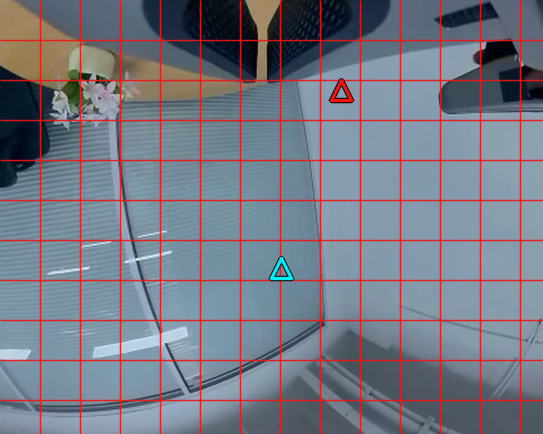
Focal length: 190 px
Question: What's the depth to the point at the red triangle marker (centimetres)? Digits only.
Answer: 100.2

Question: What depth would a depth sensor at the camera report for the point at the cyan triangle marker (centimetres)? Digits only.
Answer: 117.6

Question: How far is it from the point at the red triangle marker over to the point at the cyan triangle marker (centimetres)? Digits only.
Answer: 114.6

